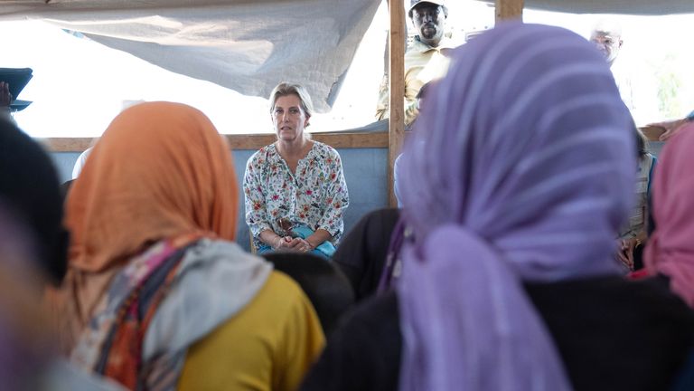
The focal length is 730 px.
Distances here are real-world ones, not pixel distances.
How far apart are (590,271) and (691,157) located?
1.66 ft

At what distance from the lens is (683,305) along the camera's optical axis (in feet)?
3.05

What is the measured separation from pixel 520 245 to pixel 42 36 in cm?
435

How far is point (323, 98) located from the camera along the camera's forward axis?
434 centimetres

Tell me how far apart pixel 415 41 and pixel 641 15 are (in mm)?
1303

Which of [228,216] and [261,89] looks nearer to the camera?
[228,216]

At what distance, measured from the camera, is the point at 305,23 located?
171 inches

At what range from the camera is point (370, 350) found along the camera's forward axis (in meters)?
0.82

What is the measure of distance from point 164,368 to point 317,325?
27cm

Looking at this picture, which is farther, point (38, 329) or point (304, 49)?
point (304, 49)

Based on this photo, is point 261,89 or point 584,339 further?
point 261,89

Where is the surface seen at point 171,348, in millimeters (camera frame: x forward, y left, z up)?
(1093, 264, -230)

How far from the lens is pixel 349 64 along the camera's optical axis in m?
4.34

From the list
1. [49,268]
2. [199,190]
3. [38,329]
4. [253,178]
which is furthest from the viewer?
[253,178]

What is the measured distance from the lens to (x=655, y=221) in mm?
1376

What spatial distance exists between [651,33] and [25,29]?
3.75 m

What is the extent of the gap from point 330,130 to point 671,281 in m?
3.21

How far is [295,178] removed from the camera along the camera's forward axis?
3.78 metres

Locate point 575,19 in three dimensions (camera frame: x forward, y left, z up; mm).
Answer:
(4164, -1306, 1006)

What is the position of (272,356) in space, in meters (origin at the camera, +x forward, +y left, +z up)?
(1.16, 0.12, -0.26)

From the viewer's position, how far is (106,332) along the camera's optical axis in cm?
108

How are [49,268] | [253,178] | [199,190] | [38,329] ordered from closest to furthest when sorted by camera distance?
1. [38,329]
2. [49,268]
3. [199,190]
4. [253,178]

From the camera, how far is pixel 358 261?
1516 millimetres
